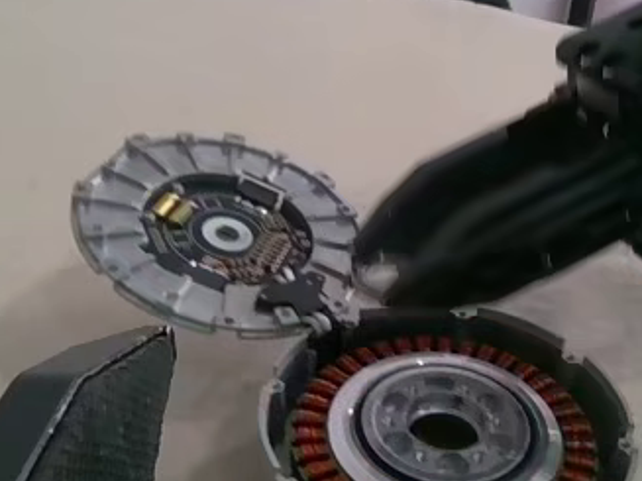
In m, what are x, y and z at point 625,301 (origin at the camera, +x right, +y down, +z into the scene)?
(0.112, 0.023, 0.277)

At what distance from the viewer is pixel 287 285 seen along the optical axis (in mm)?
221

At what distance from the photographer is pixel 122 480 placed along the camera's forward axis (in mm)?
84

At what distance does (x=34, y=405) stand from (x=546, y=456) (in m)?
0.138

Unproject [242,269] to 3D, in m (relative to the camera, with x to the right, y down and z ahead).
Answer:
(-0.023, 0.009, 0.227)

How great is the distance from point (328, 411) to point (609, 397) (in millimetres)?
71

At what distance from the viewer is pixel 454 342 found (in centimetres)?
21.3

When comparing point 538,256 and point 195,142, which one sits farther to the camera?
point 195,142

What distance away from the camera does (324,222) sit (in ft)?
0.800

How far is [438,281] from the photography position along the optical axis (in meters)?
0.197

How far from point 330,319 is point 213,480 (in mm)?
53

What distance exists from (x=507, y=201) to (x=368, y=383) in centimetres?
5.9

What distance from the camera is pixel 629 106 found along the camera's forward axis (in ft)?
0.598

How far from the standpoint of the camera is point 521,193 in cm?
18.9

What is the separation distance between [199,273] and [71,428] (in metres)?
0.150

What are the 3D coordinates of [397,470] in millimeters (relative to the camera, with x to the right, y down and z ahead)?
(18, 54, 176)

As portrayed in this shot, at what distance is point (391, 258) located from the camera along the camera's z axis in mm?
204

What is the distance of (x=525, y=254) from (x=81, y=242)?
0.122 meters

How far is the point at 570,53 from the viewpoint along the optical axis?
19.8 centimetres

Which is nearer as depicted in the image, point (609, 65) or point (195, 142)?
point (609, 65)
